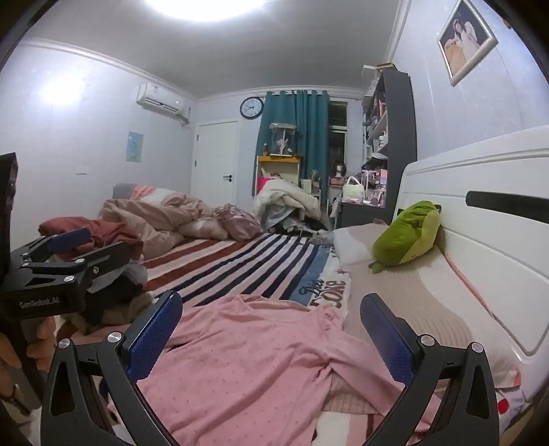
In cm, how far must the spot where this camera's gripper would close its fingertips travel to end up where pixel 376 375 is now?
29.0

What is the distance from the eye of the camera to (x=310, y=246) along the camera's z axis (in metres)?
1.290

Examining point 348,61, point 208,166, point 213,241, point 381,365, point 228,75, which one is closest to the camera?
point 381,365

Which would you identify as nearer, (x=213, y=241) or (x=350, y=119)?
(x=213, y=241)

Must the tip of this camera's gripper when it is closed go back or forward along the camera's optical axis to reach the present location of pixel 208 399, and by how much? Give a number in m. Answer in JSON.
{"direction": "forward", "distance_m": 0.131}

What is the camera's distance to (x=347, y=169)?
117.70 inches

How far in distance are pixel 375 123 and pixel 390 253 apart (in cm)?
176.9

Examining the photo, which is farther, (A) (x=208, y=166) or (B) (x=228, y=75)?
(A) (x=208, y=166)

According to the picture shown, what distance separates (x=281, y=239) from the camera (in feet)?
4.792

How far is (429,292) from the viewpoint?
0.476 metres

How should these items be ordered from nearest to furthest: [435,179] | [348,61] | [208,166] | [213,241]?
[435,179] < [213,241] < [348,61] < [208,166]

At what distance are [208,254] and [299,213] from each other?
129.6 centimetres

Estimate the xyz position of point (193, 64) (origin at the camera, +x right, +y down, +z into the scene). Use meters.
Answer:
(-1.115, -2.428, 2.169)

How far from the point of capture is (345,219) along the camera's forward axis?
5.150ft

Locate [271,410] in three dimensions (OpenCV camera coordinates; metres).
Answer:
(0.001, 0.292, 0.253)

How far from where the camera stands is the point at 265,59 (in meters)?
2.178

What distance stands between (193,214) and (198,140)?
2.929 meters

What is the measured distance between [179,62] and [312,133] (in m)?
2.305

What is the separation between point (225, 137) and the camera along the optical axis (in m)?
3.393

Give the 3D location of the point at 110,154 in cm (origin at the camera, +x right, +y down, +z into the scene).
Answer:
(-203.7, -99.0, 197.1)

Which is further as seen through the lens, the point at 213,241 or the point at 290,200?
the point at 290,200

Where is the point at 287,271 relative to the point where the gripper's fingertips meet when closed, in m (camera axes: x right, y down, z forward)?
(0.069, 0.132, 0.763)

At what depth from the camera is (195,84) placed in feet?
9.233

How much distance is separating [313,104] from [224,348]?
337.4cm

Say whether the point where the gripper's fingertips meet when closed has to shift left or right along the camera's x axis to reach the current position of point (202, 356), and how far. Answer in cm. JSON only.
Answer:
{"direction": "left", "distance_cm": 13.7}

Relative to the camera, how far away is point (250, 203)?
3.460 meters

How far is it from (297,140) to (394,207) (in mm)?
2036
